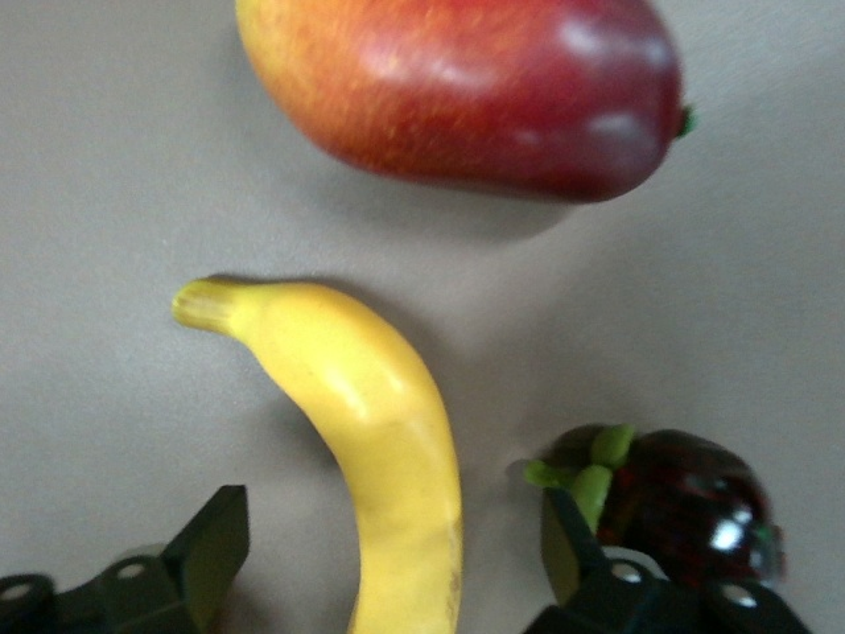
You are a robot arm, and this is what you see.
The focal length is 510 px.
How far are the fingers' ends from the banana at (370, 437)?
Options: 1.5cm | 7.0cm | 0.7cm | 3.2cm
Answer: 3.2cm
